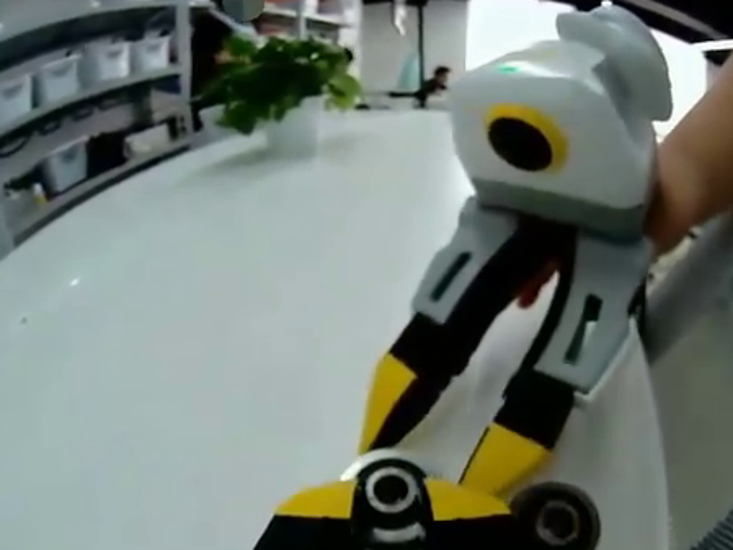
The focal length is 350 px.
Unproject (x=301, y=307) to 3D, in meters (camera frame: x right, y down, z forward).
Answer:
(-0.047, 0.023, 0.247)

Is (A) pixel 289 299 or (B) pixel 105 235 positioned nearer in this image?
(A) pixel 289 299

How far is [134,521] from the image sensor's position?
0.355 feet

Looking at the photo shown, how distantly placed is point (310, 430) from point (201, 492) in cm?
6.5

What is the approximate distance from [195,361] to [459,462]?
0.172 meters

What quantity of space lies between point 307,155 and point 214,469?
0.673 metres

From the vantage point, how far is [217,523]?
0.114 m

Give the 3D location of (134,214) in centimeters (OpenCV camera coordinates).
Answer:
(-41.7, -12.3, 52.2)

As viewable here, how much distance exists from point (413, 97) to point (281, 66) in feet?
5.001

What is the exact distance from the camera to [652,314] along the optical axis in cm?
20.5

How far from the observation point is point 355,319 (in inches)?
9.13

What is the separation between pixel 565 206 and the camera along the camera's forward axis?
11.2cm

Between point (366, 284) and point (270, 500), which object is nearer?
point (270, 500)

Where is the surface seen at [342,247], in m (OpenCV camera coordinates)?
(-0.023, -0.026, 0.324)

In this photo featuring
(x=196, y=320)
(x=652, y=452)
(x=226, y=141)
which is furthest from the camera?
(x=226, y=141)

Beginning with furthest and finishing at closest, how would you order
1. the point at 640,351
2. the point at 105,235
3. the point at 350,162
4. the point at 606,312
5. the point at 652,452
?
the point at 350,162 → the point at 105,235 → the point at 640,351 → the point at 652,452 → the point at 606,312

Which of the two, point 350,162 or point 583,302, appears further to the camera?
point 350,162

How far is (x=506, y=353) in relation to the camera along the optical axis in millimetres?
195

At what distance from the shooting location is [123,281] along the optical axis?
0.310m

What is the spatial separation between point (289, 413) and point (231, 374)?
0.168 ft

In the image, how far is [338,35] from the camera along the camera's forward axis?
353.6cm

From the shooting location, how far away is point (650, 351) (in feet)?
0.663

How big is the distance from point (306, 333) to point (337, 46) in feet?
2.335
